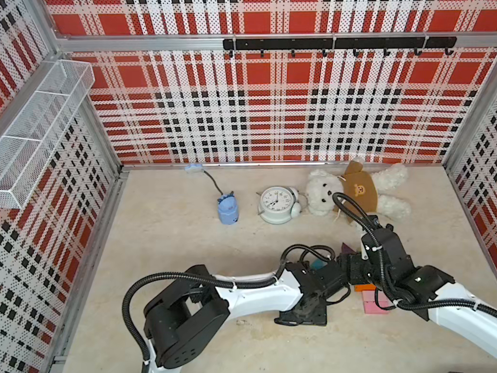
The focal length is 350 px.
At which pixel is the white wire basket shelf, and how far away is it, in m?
(7, 178), 0.693 m
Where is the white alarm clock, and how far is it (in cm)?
(278, 204), 107.2 cm
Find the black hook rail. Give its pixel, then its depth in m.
(417, 43), 0.905 m
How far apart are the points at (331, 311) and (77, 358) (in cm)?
62.7
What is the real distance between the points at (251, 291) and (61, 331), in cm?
66.6
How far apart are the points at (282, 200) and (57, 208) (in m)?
0.626
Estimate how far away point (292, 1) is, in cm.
85.2
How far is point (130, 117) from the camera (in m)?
1.124
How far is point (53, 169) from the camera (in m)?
0.926
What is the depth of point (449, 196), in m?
1.160
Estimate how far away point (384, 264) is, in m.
0.625
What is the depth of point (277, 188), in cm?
110.4
